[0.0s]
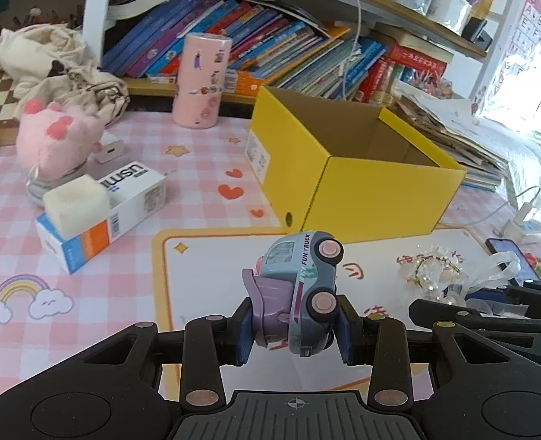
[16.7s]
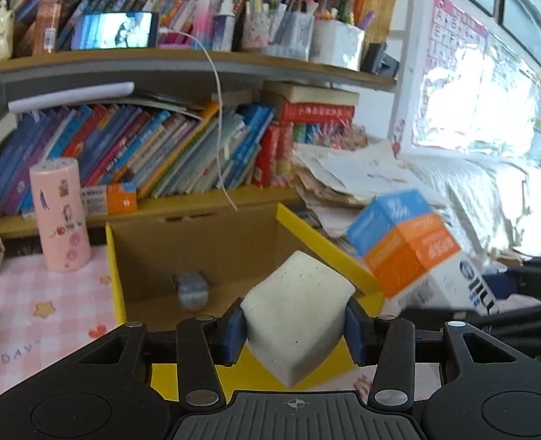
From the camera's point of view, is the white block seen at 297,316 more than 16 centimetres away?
nope
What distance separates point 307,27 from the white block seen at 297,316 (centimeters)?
About 58.2 centimetres.
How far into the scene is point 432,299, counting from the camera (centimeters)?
The depth is 16.9 centimetres.
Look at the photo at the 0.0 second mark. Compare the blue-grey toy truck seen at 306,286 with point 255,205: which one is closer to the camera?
The blue-grey toy truck seen at 306,286, I think.
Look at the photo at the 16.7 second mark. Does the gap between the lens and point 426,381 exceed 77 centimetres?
nope
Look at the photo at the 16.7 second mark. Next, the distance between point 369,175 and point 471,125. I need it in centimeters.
roughly 120.9 centimetres
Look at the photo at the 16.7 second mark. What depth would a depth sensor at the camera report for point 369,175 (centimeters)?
65.3 centimetres.
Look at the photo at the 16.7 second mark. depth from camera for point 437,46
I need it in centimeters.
I'd say 108.2 centimetres.
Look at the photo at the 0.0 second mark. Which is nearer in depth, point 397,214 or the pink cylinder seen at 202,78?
The nearer one is point 397,214.
